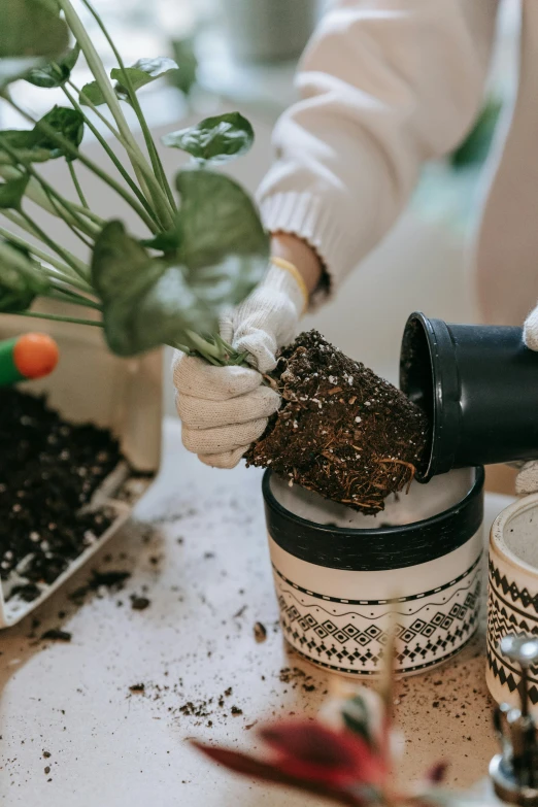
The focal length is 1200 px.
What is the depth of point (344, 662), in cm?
73.4
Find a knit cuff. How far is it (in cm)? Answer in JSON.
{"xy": [311, 232], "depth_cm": 92.3}
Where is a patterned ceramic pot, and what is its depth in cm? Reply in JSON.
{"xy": [378, 573], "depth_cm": 70.1}
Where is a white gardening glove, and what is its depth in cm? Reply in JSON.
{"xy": [239, 389], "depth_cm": 70.6}
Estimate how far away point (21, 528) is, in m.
0.876
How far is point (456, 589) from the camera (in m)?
0.726
